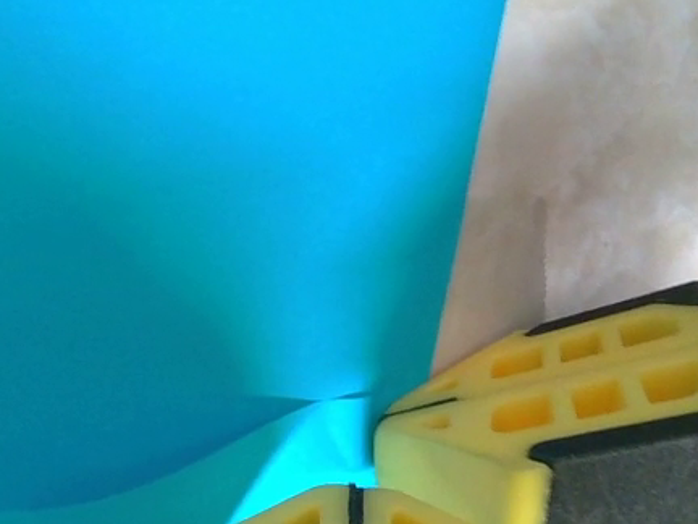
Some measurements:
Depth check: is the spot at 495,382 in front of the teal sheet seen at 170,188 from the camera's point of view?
No
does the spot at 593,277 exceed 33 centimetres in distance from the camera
No
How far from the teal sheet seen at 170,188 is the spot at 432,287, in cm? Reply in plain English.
In the real scene, the spot at 432,287 and the teal sheet seen at 170,188 are separated by 5.5 centimetres, point to point.
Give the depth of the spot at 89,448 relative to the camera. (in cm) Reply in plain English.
Along the camera's viewing axis, the spot at 89,448 is 9.0 centimetres out.
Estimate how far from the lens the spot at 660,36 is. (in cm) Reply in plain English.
The camera sees the spot at 660,36 at a depth of 15.3 centimetres.
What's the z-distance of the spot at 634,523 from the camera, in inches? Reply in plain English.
In camera coordinates, the spot at 634,523 has a depth of 3.3 inches.
